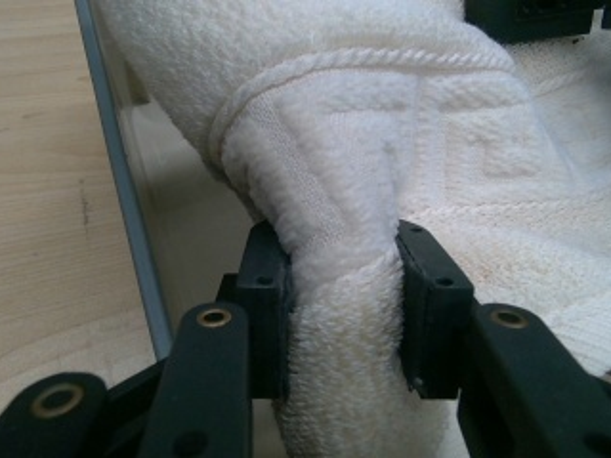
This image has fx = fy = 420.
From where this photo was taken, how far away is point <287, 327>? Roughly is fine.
0.08 m, roughly.
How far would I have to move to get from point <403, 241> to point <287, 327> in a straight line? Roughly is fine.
I get 0.03 m.
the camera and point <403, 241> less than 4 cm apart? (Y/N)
N
